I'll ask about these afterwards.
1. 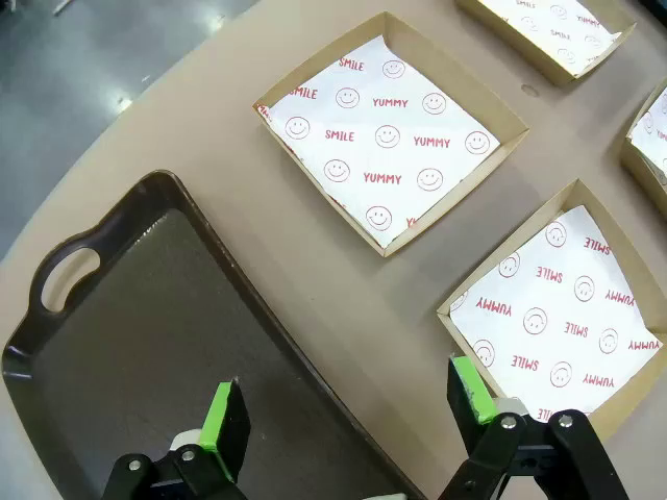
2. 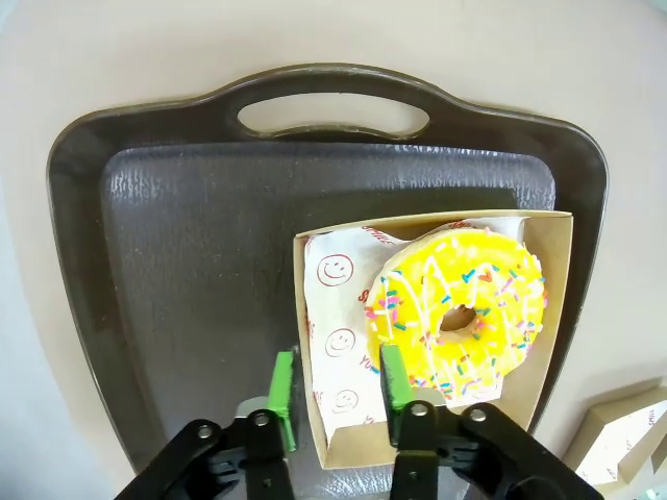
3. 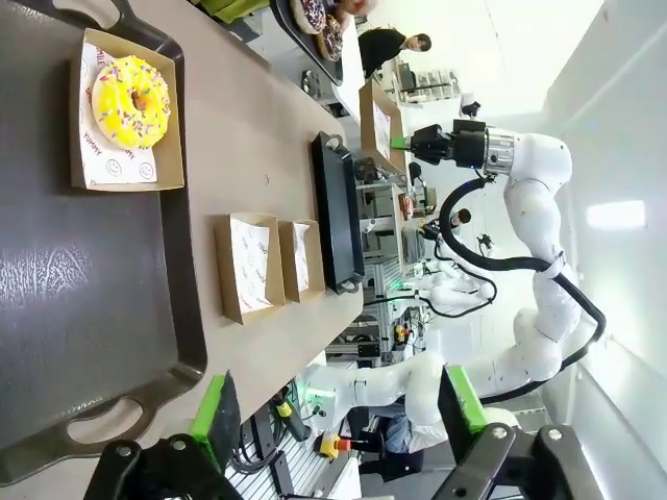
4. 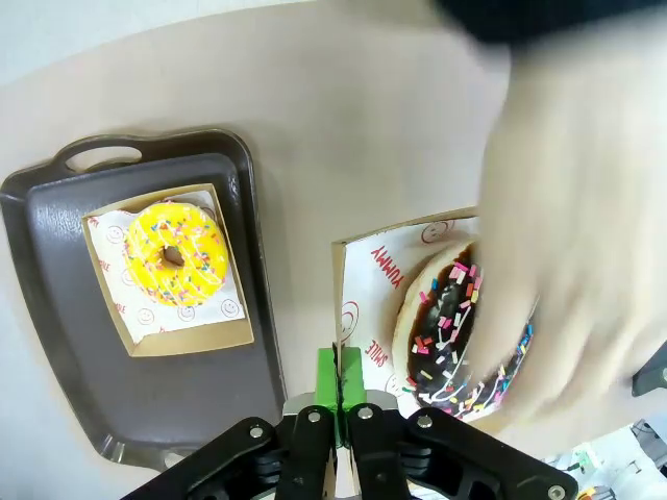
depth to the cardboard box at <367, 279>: 143 mm
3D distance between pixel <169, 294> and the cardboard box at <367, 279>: 220 mm
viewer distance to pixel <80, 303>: 345 mm
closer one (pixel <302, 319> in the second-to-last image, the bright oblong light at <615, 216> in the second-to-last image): pixel <302, 319> in the second-to-last image
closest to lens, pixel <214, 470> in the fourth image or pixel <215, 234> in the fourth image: pixel <214, 470> in the fourth image
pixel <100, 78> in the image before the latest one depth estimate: 259 mm
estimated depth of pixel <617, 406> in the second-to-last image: 2345 mm
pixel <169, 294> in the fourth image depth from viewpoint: 300 mm
